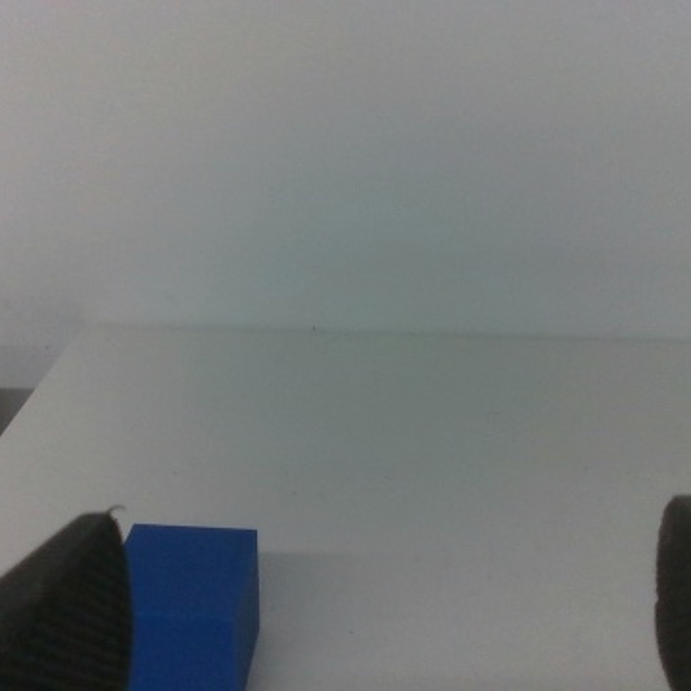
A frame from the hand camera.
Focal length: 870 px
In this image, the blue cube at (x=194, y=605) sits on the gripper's left.
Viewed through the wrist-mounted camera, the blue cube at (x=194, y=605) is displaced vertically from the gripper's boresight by 12.4 centimetres down.
